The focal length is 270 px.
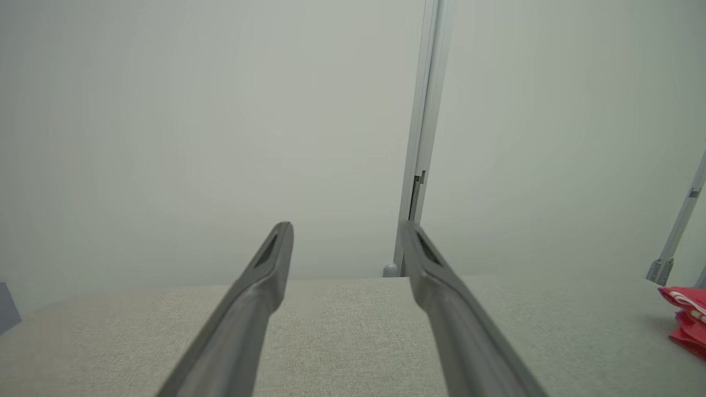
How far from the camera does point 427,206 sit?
724mm

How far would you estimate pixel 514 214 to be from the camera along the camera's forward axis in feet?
2.539

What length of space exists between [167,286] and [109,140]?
13.67 inches

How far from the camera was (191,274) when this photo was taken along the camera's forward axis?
0.637m

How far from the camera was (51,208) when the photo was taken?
1.754 ft

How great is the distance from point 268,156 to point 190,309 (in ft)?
1.126

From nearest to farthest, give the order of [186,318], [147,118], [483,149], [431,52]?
[186,318], [147,118], [431,52], [483,149]

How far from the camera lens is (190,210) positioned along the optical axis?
596mm

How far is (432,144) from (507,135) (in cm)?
20.8

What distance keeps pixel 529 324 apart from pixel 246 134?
58.6 cm

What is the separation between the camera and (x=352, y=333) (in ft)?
1.015

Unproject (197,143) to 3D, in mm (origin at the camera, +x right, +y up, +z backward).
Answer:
(-322, 102, -561)

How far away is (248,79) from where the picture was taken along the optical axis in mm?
546

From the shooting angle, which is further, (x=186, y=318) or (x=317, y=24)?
(x=317, y=24)

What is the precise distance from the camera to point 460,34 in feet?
1.984

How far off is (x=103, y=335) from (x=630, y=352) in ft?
1.997

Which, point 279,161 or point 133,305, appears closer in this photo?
point 133,305

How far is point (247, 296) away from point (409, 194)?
650mm

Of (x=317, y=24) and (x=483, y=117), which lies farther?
(x=483, y=117)

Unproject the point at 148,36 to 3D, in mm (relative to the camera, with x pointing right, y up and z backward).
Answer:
(-379, 293, -487)

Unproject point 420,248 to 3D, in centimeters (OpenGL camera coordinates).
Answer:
(2.2, -1.8, -8.6)

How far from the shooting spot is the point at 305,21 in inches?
21.13

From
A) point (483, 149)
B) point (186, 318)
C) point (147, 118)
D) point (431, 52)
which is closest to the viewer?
point (186, 318)
